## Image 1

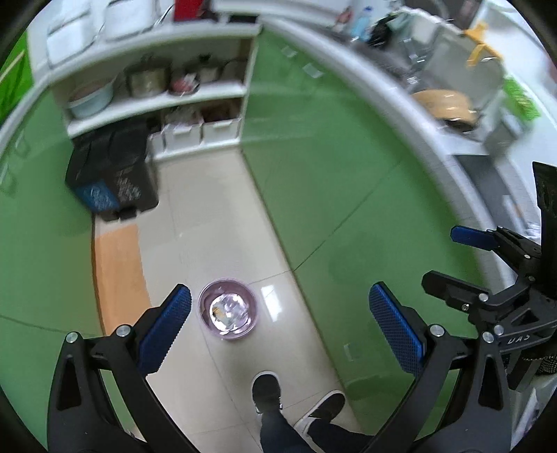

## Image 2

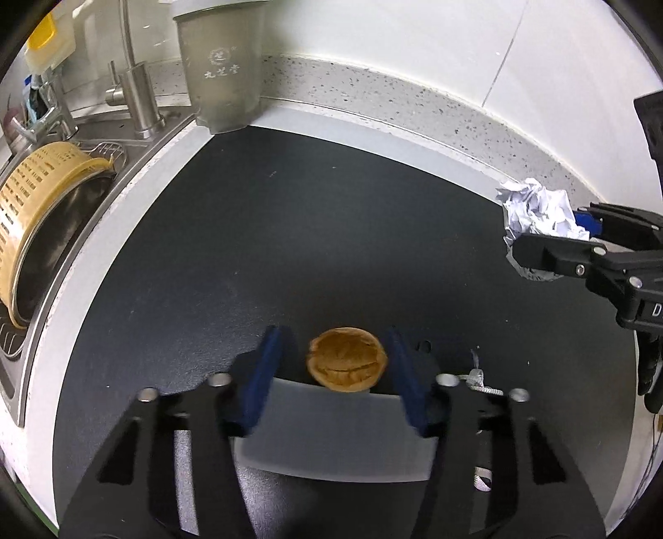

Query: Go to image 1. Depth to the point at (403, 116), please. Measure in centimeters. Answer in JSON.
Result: {"estimate_cm": 27.2}
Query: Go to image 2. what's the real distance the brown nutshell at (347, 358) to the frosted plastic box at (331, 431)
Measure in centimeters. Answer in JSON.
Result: {"estimate_cm": 4.0}
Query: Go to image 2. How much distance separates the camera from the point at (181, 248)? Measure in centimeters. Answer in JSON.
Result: {"estimate_cm": 14.5}
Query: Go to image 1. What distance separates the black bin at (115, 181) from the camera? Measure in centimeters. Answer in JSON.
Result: {"estimate_cm": 68.0}
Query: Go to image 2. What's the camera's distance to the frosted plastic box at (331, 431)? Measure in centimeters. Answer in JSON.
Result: {"estimate_cm": 10.7}
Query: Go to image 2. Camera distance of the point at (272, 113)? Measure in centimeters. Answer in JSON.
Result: {"estimate_cm": 23.4}
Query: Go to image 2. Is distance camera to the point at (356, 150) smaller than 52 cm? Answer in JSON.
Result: {"estimate": true}
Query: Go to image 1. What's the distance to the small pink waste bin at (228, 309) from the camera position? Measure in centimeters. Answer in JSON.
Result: {"estimate_cm": 79.2}
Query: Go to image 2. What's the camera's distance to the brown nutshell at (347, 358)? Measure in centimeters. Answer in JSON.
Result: {"estimate_cm": 11.5}
